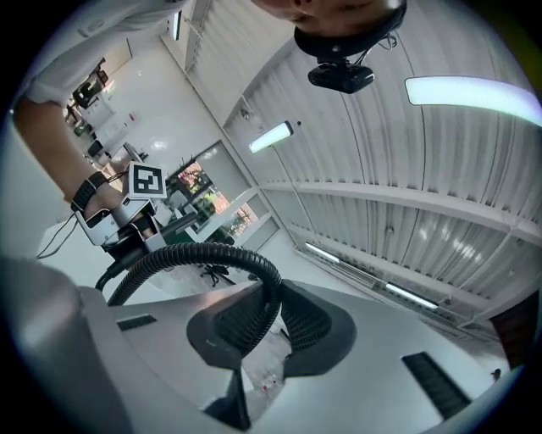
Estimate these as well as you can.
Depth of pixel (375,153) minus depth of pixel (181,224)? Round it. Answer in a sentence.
Subtracting the depth of pixel (181,224) from that of pixel (375,153) gives 0.9 metres.
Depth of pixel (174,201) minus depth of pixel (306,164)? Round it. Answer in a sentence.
Subtracting the depth of pixel (306,164) from that of pixel (174,201) gives 0.7 metres.
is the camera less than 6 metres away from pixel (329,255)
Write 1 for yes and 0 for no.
1
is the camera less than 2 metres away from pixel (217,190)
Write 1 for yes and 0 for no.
0
